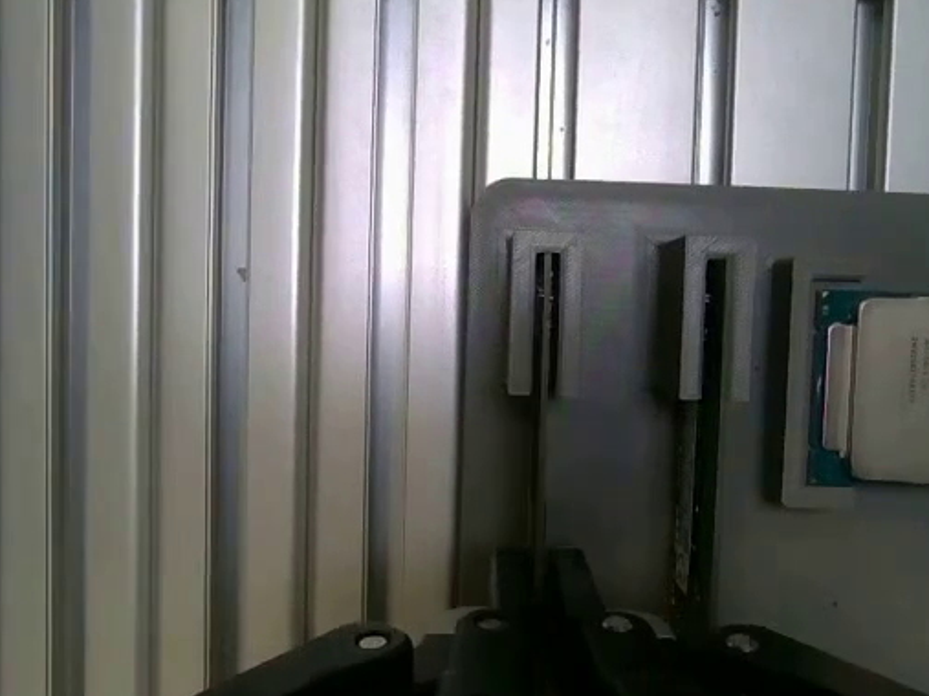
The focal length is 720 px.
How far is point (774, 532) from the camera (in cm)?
17.7
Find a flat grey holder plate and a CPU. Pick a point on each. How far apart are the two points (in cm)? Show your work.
Flat grey holder plate: pixel (616, 449), depth ~ 17.5 cm
CPU: pixel (926, 389), depth ~ 16.2 cm
Offset in the image plane ~ 7.0 cm
Depth offset = 17.5 - 16.2 = 1.3 cm
Distance = sqrt(offset in the image plane**2 + depth offset**2) = sqrt(7.0**2 + 1.3**2) = 7.1 cm
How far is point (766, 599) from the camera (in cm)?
17.7
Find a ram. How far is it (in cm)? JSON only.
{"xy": [537, 449], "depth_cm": 17.2}
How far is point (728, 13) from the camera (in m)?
0.181
